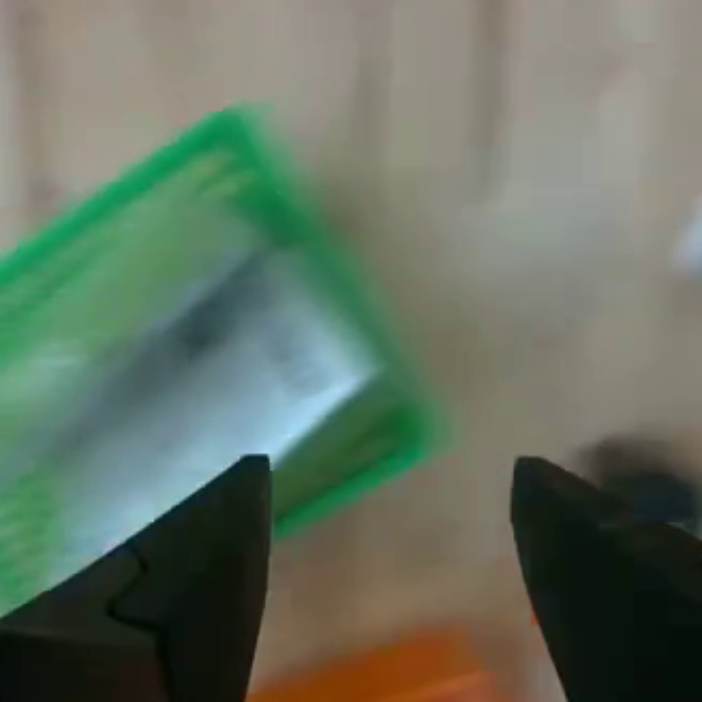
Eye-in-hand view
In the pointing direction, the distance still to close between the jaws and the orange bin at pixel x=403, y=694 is 102 mm.
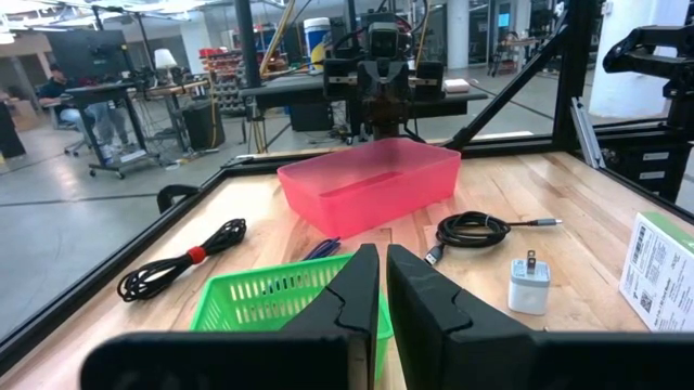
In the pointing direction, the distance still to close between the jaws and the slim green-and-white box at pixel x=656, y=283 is 145 mm.
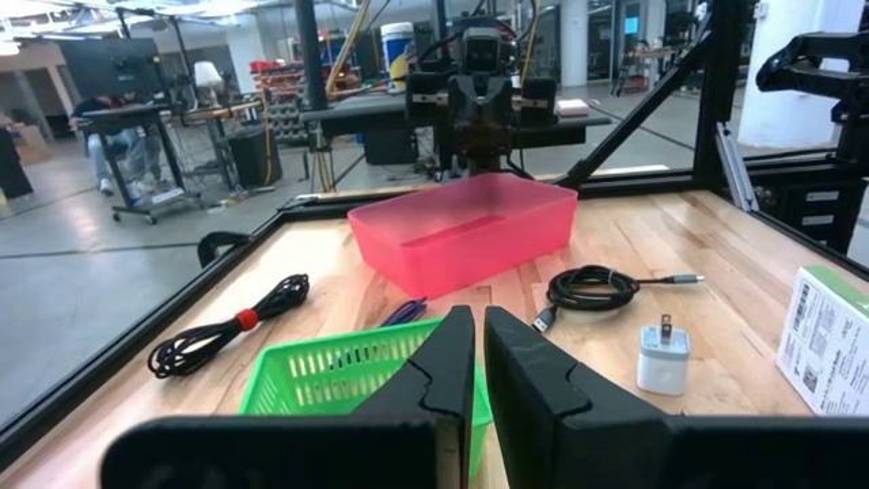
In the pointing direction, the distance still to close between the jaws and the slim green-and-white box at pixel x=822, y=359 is 145 mm.
